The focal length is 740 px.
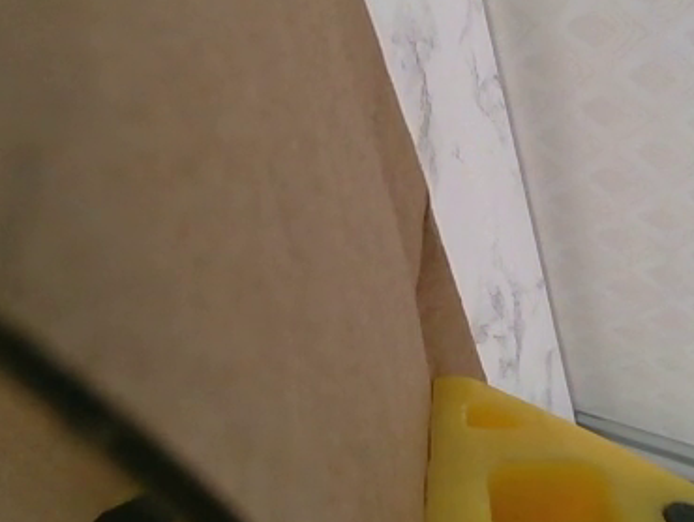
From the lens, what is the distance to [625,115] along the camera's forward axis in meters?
0.45

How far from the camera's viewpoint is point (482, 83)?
42.6 centimetres

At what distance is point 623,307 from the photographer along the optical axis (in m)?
0.61

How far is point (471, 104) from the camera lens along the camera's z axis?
0.42 m

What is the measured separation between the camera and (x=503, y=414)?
81mm

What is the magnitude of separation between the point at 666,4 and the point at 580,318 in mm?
347

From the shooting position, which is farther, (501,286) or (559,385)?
(559,385)

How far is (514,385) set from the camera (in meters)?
0.57

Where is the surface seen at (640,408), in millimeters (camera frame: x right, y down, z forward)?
(296, 148, 732)

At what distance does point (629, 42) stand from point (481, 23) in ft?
0.29

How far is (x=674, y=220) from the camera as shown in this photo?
504 mm

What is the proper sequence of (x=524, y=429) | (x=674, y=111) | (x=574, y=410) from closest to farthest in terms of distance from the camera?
(x=524, y=429) → (x=674, y=111) → (x=574, y=410)

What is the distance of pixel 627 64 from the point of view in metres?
0.42

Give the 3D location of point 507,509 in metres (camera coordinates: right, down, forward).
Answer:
(0.016, 0.024, 0.072)

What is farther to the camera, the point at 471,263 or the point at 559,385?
the point at 559,385

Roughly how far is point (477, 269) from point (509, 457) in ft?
1.33

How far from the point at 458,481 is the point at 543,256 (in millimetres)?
573

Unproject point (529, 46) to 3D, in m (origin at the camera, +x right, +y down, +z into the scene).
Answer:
(0.117, -0.138, 0.453)

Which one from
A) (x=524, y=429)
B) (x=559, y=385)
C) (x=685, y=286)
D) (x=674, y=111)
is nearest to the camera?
(x=524, y=429)

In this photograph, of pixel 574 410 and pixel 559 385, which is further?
pixel 574 410

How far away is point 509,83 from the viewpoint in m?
0.48

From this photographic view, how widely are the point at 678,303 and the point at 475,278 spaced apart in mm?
210

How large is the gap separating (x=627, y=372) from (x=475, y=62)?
1.335ft
